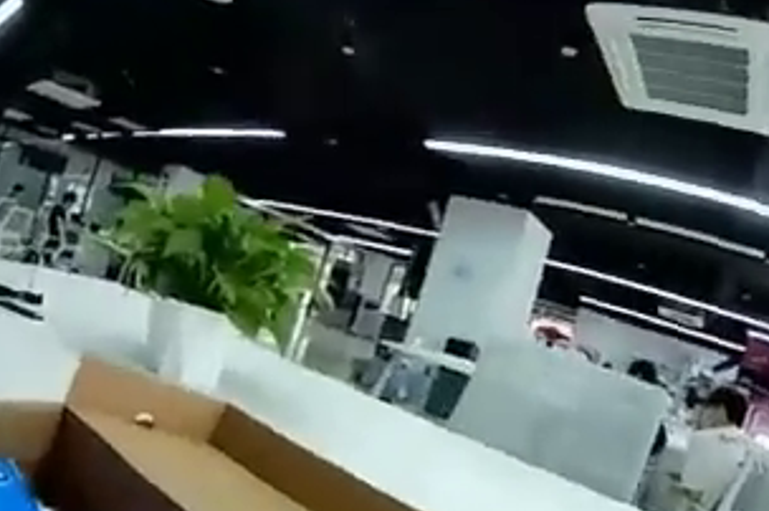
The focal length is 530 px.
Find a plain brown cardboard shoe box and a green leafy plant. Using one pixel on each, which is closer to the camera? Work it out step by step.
Plain brown cardboard shoe box: at (163, 474), depth ≈ 28.9 cm
Green leafy plant: at (208, 251), depth ≈ 78.6 cm
Depths: 28.9 < 78.6
Answer: plain brown cardboard shoe box
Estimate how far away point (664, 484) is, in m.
2.268
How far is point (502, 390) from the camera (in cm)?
115.7
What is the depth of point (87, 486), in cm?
29.4
